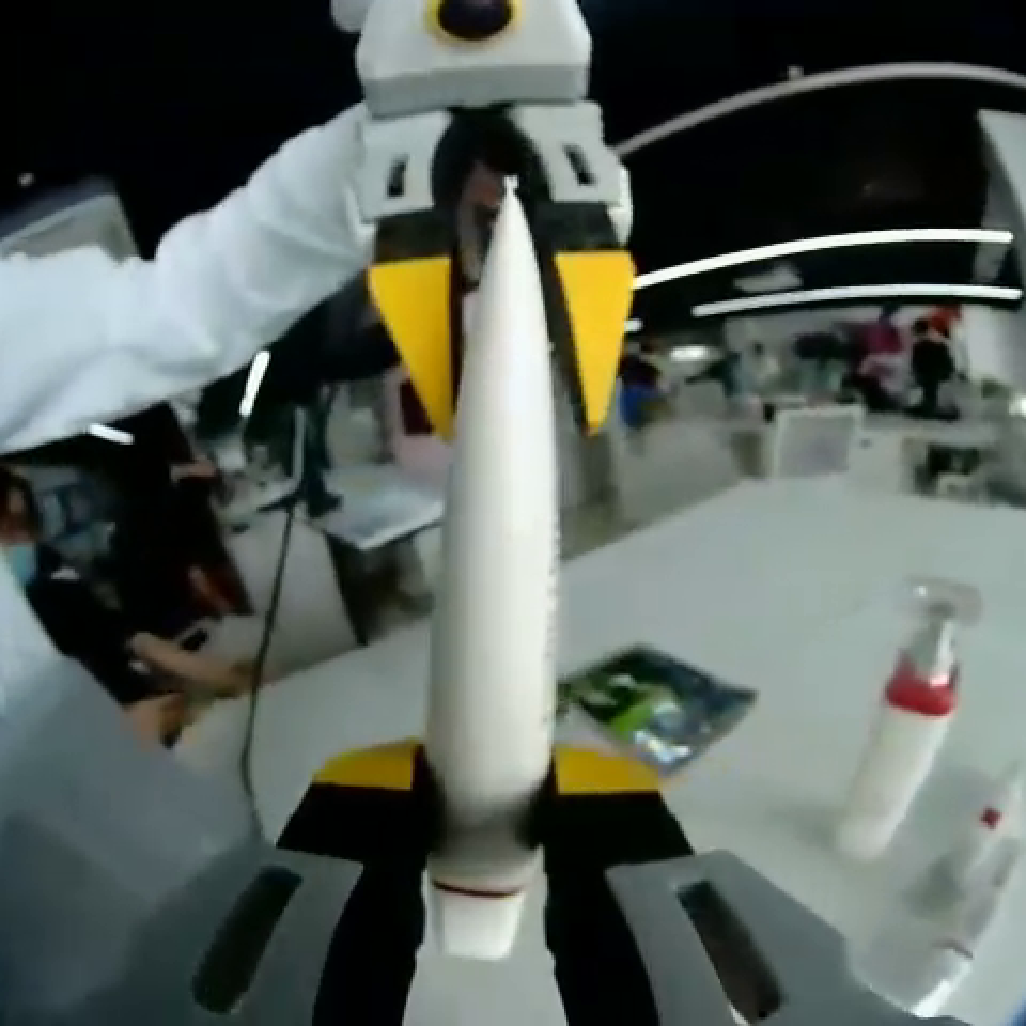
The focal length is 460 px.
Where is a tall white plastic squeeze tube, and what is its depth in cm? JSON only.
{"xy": [492, 674], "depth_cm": 8.2}
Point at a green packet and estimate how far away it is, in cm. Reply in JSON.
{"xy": [663, 710], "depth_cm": 33.4}
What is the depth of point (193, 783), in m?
0.259
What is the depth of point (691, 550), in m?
0.671
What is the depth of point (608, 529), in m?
2.986
